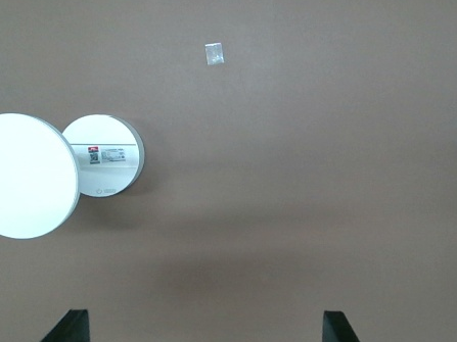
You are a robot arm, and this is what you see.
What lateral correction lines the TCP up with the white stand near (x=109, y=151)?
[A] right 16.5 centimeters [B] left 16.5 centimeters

[B]

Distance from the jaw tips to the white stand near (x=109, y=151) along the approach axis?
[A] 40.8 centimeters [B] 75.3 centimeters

[A]

